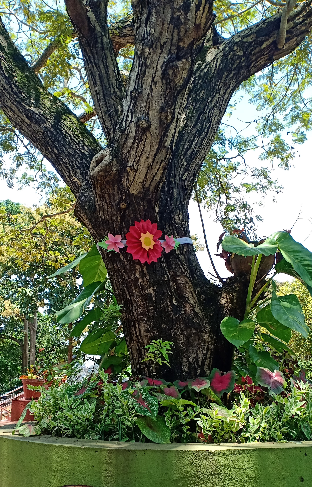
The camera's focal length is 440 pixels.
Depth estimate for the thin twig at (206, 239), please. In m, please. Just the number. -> 3.69
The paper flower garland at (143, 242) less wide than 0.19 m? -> Nope.
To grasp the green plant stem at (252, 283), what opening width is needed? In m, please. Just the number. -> 0.04
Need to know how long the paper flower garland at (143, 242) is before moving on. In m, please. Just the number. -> 0.66
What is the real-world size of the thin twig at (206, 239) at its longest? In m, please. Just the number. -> 0.77
